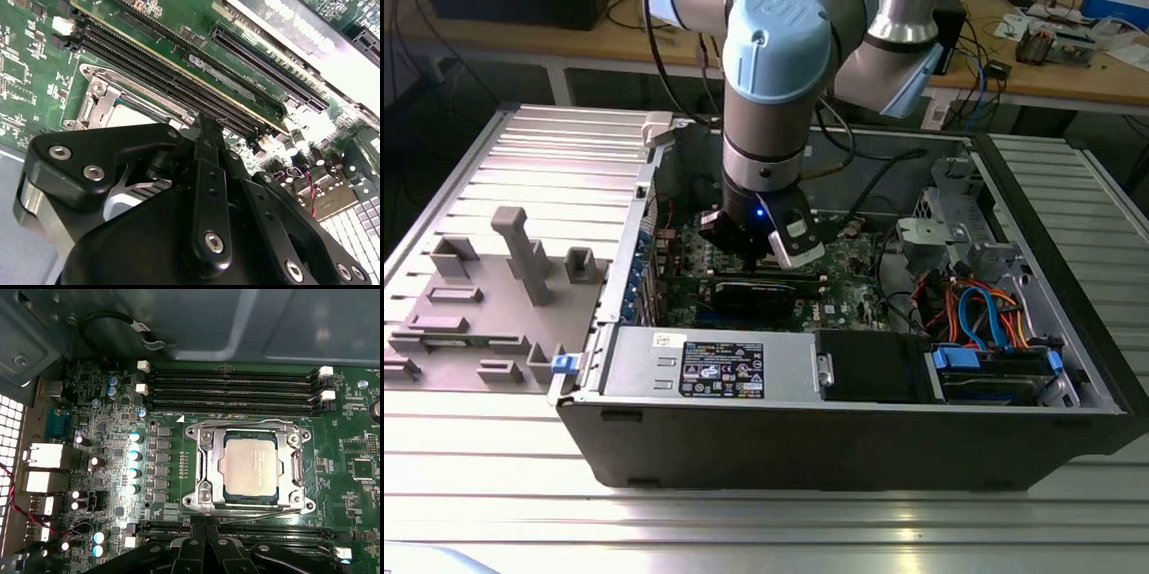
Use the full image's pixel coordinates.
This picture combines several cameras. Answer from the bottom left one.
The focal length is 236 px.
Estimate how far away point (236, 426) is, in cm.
19.1
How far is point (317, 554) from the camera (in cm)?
17.0
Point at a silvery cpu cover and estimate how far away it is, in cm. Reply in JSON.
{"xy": [205, 468], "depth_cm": 18.4}
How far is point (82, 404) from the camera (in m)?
0.200
